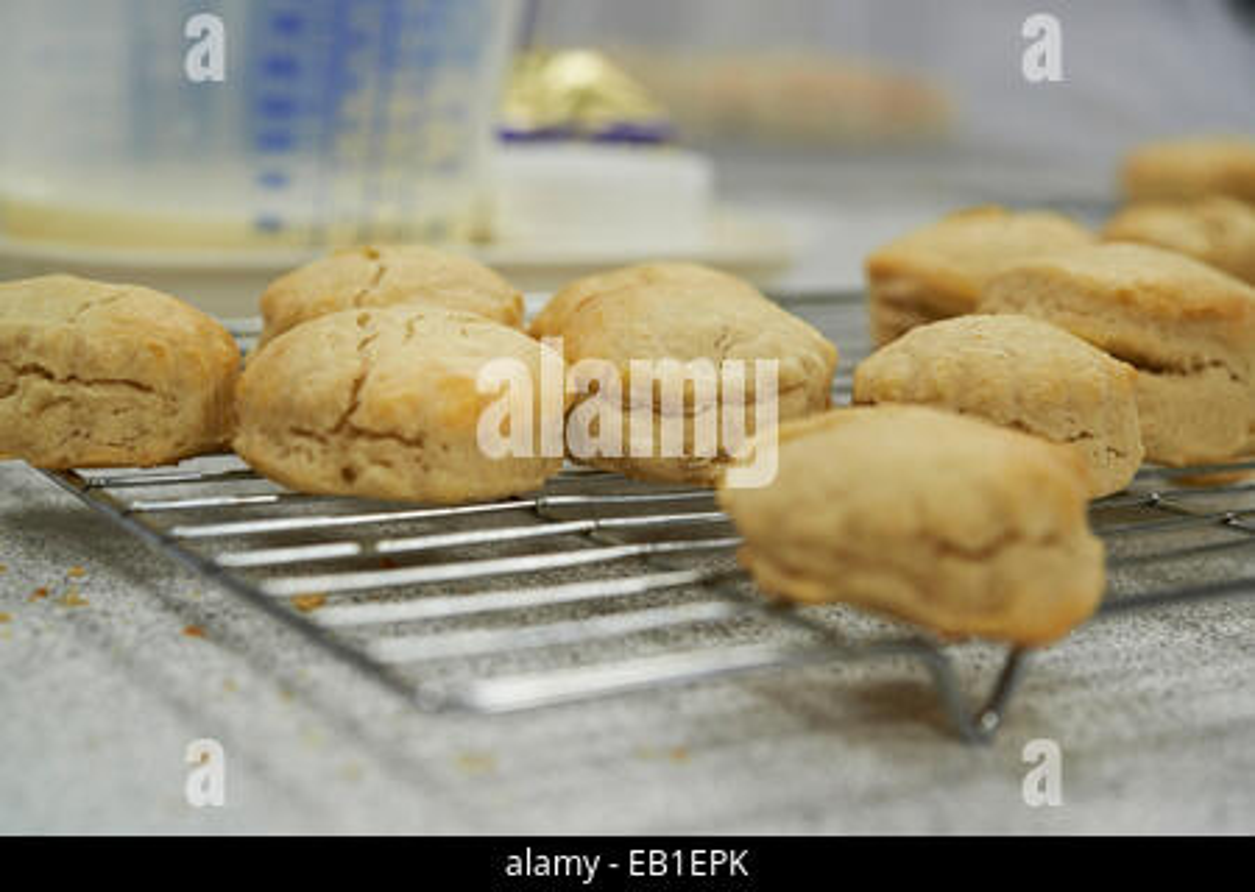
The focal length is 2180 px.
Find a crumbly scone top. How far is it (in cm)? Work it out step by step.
Pixel: (389, 285)
Edge pixels: (263, 294), (508, 282)
Size in pixels = sqrt((508 - 263)**2 + (294 - 282)**2) = 245 px
True size ~ 5.5 cm
Depth = focal length * true size / size in pixels = 2180 * 5.5 / 245 = 48.9 cm
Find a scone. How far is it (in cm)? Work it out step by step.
Pixel: (924, 522)
Edge pixels: (720, 491), (1103, 556)
Size in pixels = sqrt((1103 - 720)**2 + (556 - 491)**2) = 388 px
True size ~ 6.6 cm
Depth = focal length * true size / size in pixels = 2180 * 6.6 / 388 = 37.1 cm
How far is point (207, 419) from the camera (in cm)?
45.2
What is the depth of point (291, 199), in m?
0.617
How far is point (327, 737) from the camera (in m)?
0.376
